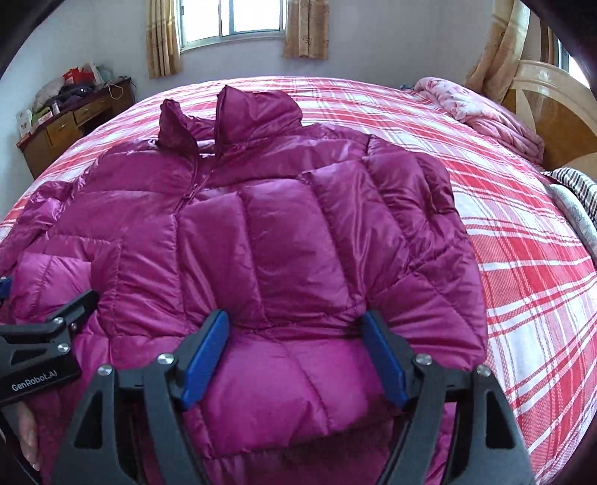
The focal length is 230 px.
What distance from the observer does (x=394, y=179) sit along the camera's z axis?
0.448 ft

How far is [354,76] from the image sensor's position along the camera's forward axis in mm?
1374

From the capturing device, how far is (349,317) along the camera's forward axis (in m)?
0.104

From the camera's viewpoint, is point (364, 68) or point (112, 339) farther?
point (364, 68)

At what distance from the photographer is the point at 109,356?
77 millimetres

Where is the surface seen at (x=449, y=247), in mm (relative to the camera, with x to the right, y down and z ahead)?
(90, -4, 108)

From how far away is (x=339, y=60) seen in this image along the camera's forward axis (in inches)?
50.60

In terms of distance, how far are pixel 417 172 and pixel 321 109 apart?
0.320 meters

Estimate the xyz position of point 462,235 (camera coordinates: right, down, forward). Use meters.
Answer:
(0.105, -0.012, 0.112)

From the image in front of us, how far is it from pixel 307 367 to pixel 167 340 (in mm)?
64

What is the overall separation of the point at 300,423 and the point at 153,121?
591 mm

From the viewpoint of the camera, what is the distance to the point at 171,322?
9.4cm

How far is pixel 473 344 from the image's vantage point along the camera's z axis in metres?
0.076

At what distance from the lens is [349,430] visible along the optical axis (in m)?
0.070

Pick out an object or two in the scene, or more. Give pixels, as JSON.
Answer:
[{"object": "pink quilt", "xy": [481, 112]}, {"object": "striped pillow", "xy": [574, 186]}, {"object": "wooden headboard", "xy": [560, 119]}]

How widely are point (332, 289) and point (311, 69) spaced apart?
1.963 m

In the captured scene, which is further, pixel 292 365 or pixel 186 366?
pixel 292 365
